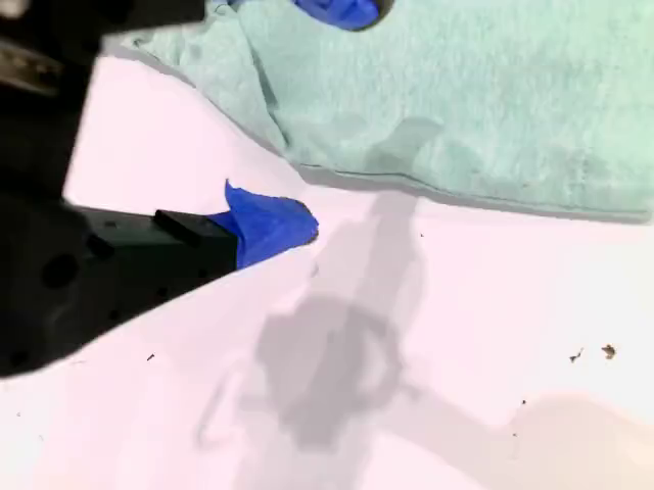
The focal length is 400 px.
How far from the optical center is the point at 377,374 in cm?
12.2

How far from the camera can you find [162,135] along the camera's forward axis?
0.220m

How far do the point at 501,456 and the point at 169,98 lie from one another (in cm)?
22.7

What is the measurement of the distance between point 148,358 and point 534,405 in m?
0.161

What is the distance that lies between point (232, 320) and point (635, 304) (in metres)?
0.131

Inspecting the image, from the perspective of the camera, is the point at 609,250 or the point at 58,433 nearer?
the point at 609,250

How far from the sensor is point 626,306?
9.2 centimetres

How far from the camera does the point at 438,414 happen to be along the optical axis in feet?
0.359

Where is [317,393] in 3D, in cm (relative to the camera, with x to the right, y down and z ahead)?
(-0.4, 4.7, 13.2)

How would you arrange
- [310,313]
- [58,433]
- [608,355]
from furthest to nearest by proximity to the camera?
[58,433]
[310,313]
[608,355]

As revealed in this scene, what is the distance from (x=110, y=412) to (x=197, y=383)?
0.206 ft

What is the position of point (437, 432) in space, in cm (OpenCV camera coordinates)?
(2.9, 4.9, 10.8)

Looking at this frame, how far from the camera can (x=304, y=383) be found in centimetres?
13.6

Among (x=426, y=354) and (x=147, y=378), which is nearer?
(x=426, y=354)

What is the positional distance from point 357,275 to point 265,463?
0.071m

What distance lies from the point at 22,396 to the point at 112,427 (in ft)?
0.324

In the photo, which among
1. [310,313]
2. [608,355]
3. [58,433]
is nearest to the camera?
[608,355]

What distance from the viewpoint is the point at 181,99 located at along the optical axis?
0.216 meters

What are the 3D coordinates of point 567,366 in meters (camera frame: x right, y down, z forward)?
(0.056, 0.028, 0.095)

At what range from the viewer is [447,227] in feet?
0.396

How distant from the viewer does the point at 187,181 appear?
0.654 ft

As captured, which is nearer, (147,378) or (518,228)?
(518,228)

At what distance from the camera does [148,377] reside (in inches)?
7.17
